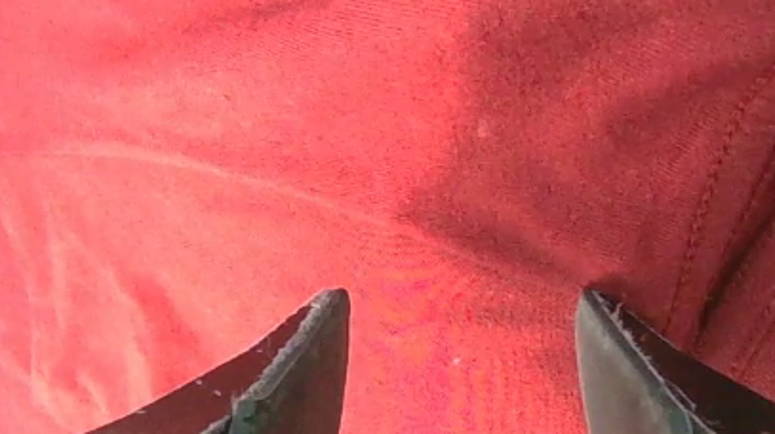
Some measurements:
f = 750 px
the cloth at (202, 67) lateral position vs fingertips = left: 6 cm
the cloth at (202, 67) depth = 18 cm
